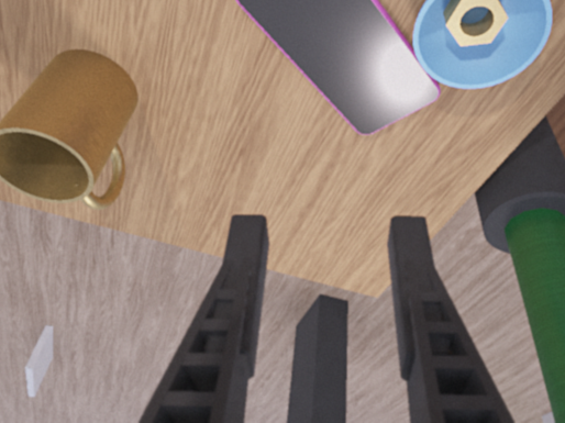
Query: Give me the side offset to the bowl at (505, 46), measured from the fingertips. Reply in plain English.
Result: That's 4.6 inches to the right.
Query: In the photo, does the mug appear to the left of the hand?
Result: yes
Query: Estimate the distance from the camera to the phone. Reply in plain English.
Result: Close to 12.8 inches.
